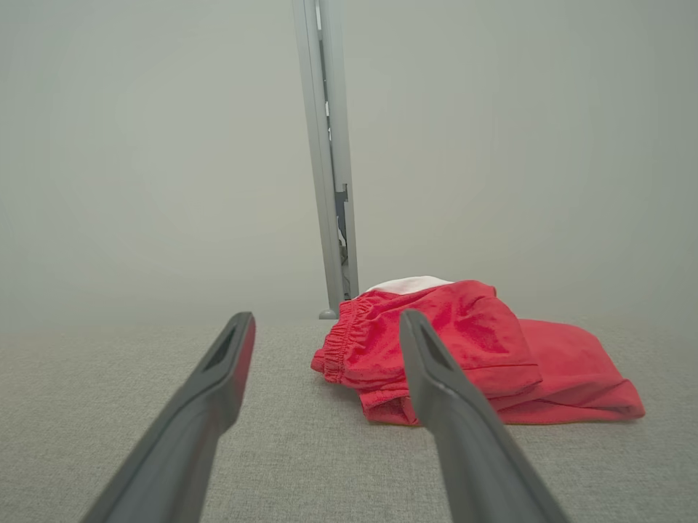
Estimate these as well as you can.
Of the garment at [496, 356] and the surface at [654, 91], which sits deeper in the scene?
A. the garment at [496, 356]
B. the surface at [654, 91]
B
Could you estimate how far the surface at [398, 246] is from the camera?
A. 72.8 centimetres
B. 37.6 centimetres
A
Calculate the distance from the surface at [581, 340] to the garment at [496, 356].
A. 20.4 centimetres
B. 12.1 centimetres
B
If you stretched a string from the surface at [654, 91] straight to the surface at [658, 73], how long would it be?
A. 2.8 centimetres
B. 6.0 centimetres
A
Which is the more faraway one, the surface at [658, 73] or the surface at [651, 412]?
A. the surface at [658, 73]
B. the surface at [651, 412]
A
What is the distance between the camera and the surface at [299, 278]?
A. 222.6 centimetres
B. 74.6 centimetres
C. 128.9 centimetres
B
